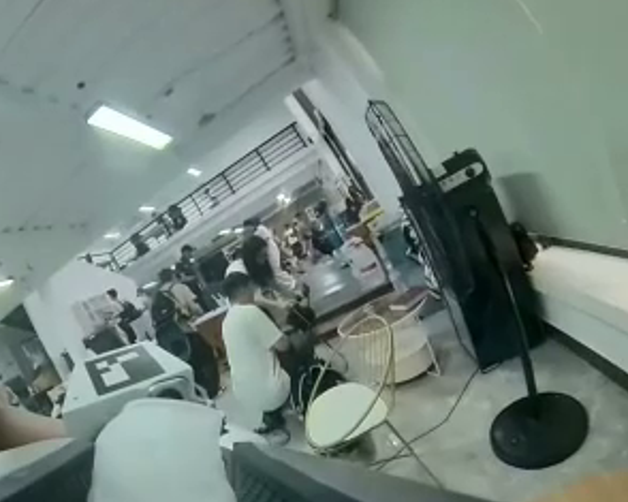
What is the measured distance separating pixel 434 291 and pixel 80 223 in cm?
411.9

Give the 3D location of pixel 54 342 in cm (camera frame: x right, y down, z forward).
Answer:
(-378.1, 138.9, 361.5)

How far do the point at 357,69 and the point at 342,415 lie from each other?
8.763ft

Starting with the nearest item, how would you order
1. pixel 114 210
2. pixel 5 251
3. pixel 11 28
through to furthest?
pixel 11 28, pixel 5 251, pixel 114 210

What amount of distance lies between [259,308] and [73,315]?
3.918m

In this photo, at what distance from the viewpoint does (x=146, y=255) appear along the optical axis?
4.938m

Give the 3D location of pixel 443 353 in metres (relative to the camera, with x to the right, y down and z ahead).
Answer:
(0.881, 0.643, 2.206)

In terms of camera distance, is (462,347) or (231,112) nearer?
(462,347)

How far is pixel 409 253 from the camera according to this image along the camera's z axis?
9.044 feet

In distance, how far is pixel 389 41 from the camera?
2261 millimetres

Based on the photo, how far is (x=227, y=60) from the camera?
113.03 inches

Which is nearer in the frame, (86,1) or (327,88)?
(86,1)

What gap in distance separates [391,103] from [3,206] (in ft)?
12.084

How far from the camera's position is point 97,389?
16.2 cm

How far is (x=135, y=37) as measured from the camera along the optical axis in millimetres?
1839

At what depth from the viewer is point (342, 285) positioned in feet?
14.368

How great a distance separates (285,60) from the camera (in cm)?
355.0
